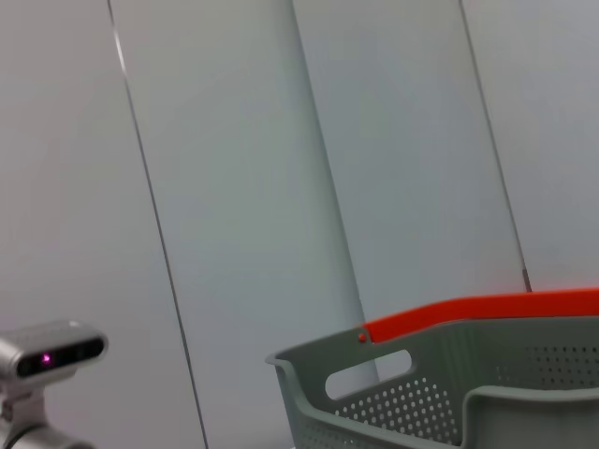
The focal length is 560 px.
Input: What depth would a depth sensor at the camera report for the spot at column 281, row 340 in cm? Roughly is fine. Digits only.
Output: 91
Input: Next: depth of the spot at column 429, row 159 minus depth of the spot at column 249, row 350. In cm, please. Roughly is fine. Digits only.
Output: -21
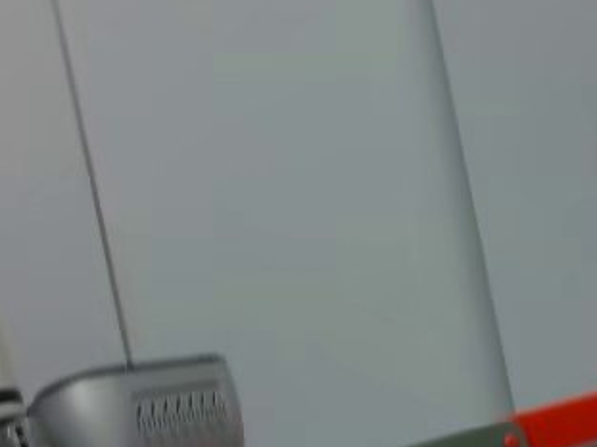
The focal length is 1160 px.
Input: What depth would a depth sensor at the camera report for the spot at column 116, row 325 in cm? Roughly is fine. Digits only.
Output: 86
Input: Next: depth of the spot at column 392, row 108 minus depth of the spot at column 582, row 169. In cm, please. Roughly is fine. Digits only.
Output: 20
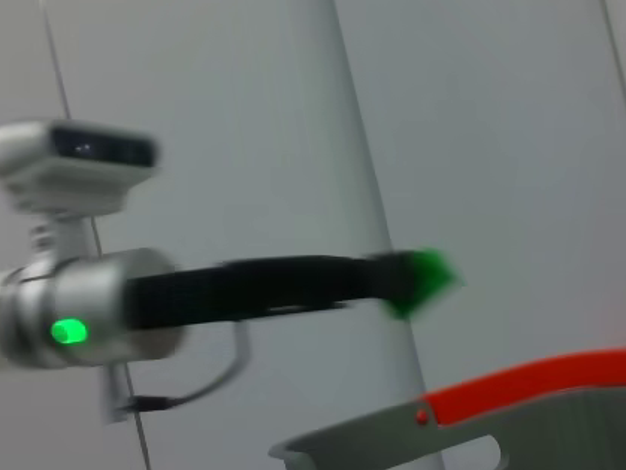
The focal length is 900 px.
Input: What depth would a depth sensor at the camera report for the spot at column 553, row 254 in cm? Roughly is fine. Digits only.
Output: 68
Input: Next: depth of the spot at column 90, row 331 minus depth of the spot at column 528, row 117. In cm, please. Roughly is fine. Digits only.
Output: -25
